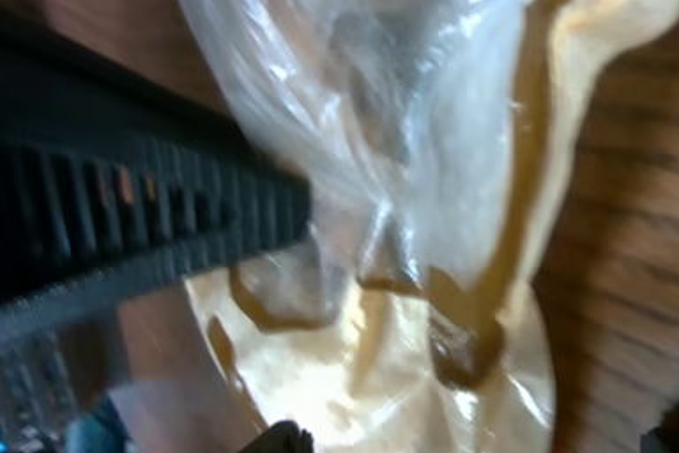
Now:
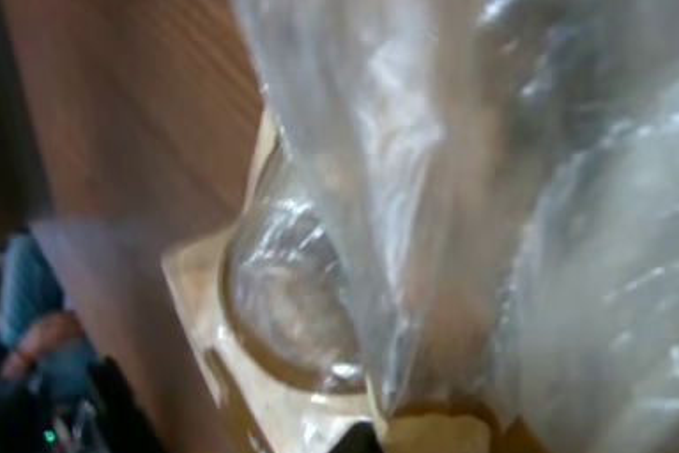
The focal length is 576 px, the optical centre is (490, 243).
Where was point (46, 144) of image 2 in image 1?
[122, 327]
